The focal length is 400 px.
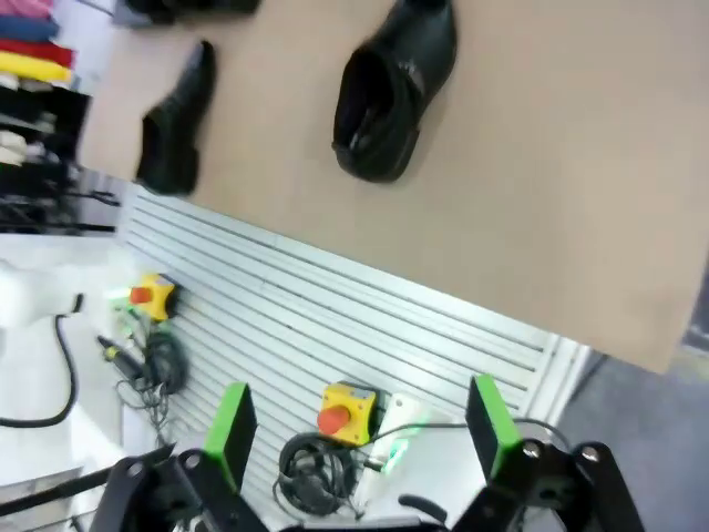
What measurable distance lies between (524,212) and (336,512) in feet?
1.918

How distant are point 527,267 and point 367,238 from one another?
0.610 ft

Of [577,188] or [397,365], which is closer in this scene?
[577,188]

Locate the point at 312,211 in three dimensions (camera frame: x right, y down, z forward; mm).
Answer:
(-51, -80, 505)

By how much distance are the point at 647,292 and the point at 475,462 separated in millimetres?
311

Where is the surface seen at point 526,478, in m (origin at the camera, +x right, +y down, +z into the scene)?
(0.044, 0.052, 0.088)

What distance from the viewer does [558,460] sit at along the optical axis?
0.309 ft

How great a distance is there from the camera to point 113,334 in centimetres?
84.2

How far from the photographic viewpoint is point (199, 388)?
810 mm

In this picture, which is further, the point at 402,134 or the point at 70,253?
the point at 70,253

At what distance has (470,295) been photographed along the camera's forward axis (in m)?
0.422

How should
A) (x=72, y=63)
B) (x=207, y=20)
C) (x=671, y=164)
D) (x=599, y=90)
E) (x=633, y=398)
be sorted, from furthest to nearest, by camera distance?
(x=72, y=63), (x=633, y=398), (x=207, y=20), (x=599, y=90), (x=671, y=164)

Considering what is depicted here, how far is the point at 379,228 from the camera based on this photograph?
46.6cm

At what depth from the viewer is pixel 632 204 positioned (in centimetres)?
33.9

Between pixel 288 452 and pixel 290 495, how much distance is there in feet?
0.300

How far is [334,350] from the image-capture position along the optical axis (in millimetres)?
653

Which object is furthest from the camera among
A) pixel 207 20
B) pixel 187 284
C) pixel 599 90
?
pixel 187 284

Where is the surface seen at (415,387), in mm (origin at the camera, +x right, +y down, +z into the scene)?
(94, 170, 590)

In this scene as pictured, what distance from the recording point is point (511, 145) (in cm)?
39.4

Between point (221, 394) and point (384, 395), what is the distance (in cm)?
36.8

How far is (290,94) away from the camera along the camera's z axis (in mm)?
517

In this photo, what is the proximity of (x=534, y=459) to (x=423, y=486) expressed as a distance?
398 mm

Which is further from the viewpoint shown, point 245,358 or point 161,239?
point 161,239
